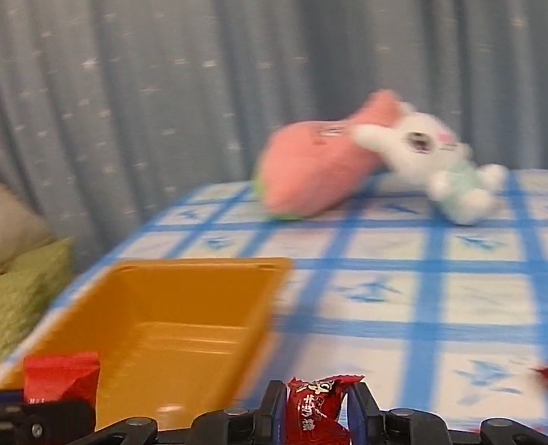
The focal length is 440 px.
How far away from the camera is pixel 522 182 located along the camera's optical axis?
63.3cm

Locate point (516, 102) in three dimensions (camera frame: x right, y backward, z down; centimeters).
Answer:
(40.0, -65.4, -21.8)

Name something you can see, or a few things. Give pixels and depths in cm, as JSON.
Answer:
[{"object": "tray", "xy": [176, 310], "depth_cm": 45.5}, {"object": "small red candy", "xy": [315, 413], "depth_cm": 12.5}]

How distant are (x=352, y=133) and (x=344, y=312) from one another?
0.242 metres

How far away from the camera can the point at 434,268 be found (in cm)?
45.3

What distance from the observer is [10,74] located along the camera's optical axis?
40.34 inches

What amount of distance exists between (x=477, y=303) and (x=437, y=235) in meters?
0.155

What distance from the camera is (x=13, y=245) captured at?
1.085 meters

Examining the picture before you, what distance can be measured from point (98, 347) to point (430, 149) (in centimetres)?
43.4

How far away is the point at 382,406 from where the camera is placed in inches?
11.86

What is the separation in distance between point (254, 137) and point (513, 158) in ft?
1.643

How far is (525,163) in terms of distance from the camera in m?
0.685

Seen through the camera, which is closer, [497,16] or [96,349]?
[96,349]

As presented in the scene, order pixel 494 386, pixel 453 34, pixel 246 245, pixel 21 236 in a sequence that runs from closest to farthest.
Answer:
1. pixel 494 386
2. pixel 246 245
3. pixel 453 34
4. pixel 21 236

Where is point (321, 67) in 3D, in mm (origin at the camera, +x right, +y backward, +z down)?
(88, -838, -309)

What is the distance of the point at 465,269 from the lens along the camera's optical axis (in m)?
0.440

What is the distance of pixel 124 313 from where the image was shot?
45.9cm

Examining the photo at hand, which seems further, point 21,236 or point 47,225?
point 47,225
